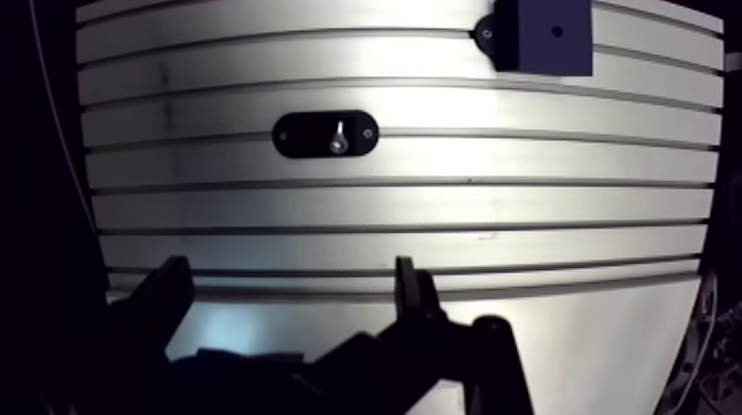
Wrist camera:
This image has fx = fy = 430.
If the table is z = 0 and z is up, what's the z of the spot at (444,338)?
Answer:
Its height is 31.4 cm.
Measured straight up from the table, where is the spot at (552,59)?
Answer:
It's 7.0 cm up.
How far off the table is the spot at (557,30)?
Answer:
It's 6.6 cm up.
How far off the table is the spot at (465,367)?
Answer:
It's 31.8 cm up.
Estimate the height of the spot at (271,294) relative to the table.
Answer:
It's 0.0 cm up.
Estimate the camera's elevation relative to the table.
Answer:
The camera is at 41.9 cm.
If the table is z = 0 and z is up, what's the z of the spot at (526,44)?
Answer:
It's 7.0 cm up.
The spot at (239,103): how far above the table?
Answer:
It's 0.0 cm up.
